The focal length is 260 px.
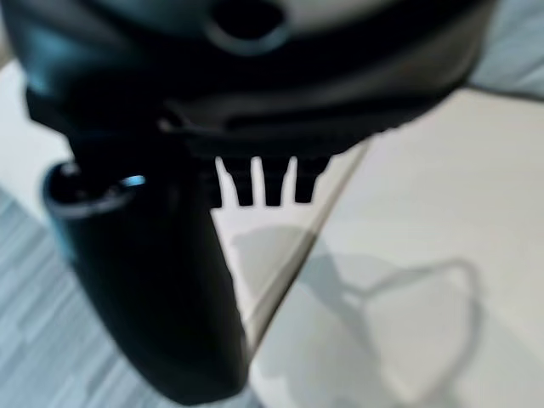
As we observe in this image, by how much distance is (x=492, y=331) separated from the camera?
0.504ft

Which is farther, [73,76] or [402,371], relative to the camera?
[402,371]

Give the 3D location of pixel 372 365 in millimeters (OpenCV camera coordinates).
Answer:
(66, 99, 166)

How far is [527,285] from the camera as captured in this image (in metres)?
0.158

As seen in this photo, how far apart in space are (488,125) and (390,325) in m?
0.191

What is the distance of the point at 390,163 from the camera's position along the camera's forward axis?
0.768ft

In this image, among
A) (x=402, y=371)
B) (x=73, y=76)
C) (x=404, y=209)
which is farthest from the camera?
(x=404, y=209)

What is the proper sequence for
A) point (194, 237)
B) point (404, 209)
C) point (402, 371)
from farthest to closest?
point (404, 209)
point (402, 371)
point (194, 237)

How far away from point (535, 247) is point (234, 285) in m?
0.201

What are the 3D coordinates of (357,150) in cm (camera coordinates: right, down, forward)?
(8.6, -6.2, 25.3)

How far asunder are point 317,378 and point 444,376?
0.250ft

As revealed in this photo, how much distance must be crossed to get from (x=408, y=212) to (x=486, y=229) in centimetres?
5.0

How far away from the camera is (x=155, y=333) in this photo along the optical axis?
0.238ft

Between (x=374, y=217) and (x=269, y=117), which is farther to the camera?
(x=374, y=217)

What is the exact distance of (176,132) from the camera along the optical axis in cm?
5.5

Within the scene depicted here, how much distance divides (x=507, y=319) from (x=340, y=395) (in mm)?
112

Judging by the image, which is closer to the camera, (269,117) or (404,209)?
(269,117)

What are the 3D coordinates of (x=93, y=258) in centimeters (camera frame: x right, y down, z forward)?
(-4.1, 1.1, 6.0)

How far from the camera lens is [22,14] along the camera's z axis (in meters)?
0.040

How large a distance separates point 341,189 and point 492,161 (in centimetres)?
11.8

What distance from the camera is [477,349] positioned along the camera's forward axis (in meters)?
0.152

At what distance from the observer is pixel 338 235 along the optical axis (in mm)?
218

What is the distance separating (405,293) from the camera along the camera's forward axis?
0.179 m
